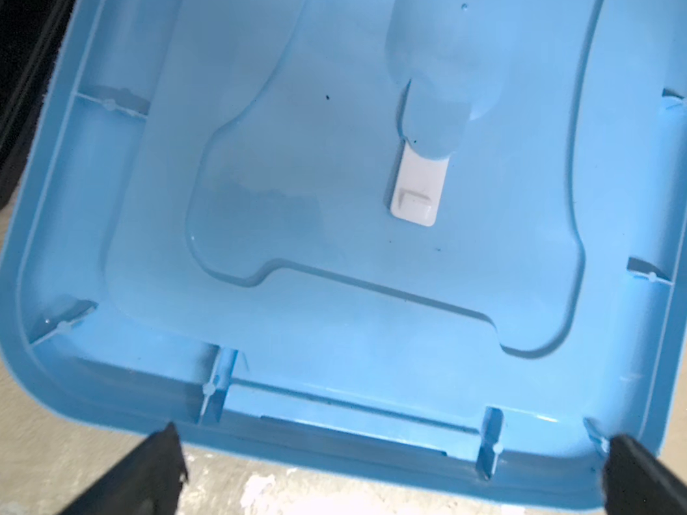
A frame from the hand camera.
Tell me which way, left or right, the TCP should go for the blue lid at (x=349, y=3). Return JSON.
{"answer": "left"}
Tell me the along-axis distance from the gripper's tips to the blue lid. (Unit: inches) Return JSON.
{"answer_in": 4.8}
For the tool to point directly at the blue lid, does it move up or down in the camera picture? Return JSON.
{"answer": "up"}
